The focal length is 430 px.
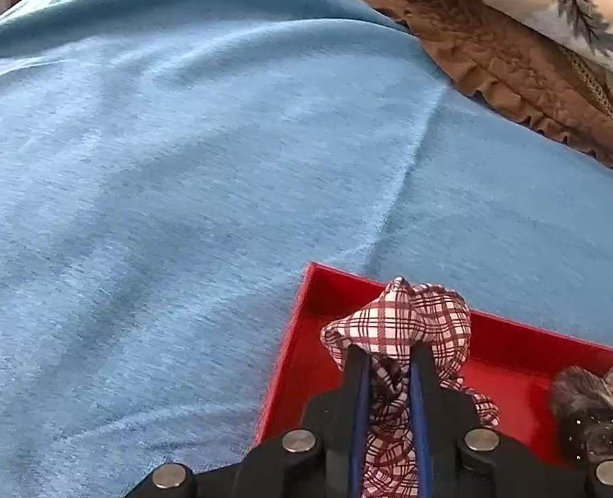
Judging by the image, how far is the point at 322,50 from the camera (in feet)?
1.091

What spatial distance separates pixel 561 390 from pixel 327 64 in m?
0.291

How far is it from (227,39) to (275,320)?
253mm

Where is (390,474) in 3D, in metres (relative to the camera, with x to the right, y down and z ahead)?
(0.023, 0.070, 0.117)

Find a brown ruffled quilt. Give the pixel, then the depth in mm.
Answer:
(499,60), 341 mm

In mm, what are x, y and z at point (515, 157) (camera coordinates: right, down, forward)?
(165, -75, 306)

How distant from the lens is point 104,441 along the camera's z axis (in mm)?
145

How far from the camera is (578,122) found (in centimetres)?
32.7

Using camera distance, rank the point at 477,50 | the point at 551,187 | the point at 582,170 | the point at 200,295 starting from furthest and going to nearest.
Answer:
the point at 477,50
the point at 582,170
the point at 551,187
the point at 200,295

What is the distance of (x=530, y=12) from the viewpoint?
28.0 centimetres

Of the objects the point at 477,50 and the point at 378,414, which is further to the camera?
the point at 477,50

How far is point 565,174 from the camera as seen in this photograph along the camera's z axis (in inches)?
12.07

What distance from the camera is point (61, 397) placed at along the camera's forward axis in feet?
0.497

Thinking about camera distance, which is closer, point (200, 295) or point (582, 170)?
point (200, 295)

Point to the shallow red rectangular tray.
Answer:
(292, 358)

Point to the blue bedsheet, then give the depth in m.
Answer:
(118,198), 0.215 m

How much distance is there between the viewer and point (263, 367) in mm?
175

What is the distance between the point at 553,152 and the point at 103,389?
377mm

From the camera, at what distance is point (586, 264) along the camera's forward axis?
0.804ft

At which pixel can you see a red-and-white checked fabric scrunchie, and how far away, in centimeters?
(406, 324), 11.2 centimeters

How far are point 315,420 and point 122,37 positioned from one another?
366 mm
